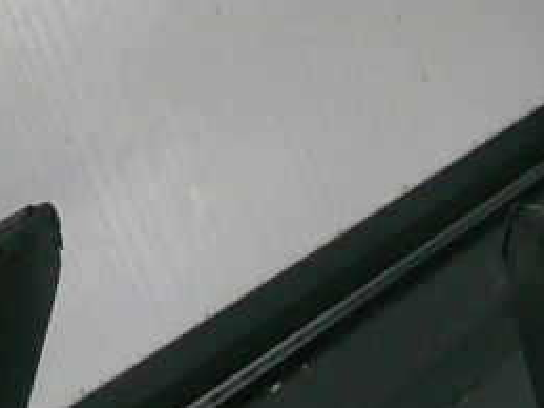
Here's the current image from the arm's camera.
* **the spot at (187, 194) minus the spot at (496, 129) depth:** -8 centimetres
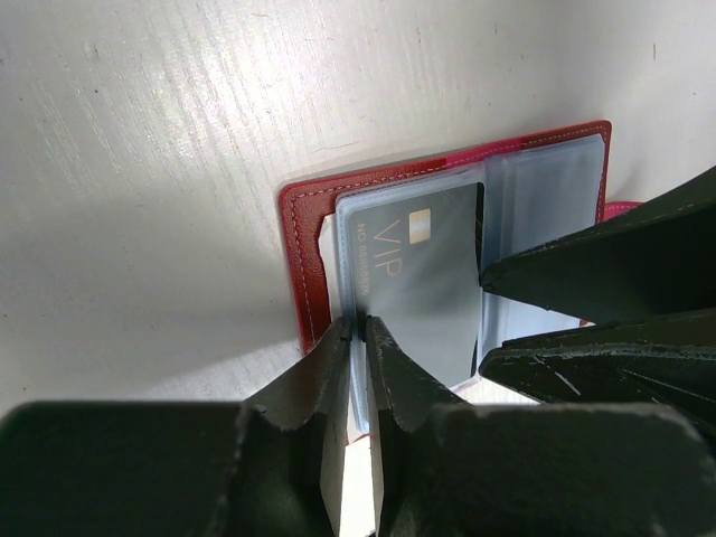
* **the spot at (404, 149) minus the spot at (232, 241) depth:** 2 centimetres
